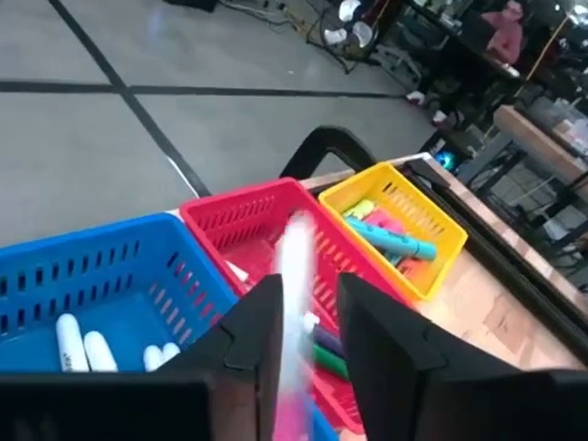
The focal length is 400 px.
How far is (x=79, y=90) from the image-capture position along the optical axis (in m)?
1.679

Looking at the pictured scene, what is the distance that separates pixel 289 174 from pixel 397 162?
15.4 centimetres

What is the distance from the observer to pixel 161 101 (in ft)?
6.365

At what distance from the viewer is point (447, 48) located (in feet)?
12.805

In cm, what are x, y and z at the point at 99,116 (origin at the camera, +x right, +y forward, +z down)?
(-81.6, 162.8, -43.5)

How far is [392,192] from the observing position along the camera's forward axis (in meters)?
0.428

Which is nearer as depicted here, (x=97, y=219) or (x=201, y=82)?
(x=97, y=219)

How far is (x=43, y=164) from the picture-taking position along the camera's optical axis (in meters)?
1.311

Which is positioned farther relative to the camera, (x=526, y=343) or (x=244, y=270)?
(x=526, y=343)

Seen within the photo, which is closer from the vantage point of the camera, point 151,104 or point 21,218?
point 21,218

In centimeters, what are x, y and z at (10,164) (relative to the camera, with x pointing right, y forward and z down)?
(-92.6, 124.6, -18.2)

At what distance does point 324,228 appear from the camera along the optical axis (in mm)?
299

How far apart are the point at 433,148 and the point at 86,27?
201.9cm

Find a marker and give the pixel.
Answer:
(294, 265)

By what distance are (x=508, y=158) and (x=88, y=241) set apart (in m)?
2.688

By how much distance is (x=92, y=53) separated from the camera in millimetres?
1925

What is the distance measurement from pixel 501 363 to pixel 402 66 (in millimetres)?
4770

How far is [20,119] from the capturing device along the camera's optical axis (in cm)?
139.8
